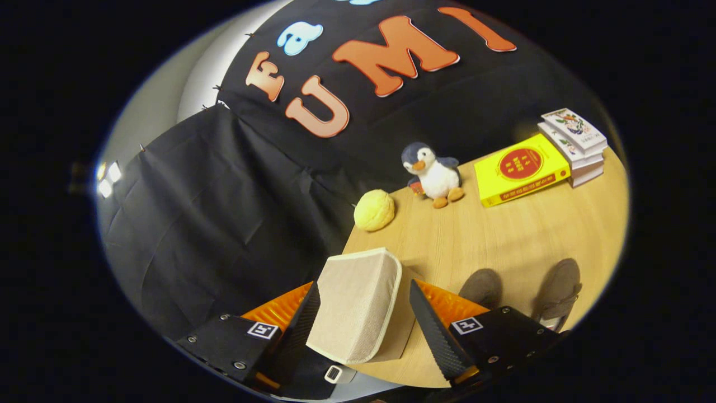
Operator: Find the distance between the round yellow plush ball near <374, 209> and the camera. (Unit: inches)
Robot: 25.2
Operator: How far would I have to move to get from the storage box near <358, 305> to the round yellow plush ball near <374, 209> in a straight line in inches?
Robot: 16.5
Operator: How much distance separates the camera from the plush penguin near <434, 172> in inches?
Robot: 20.1
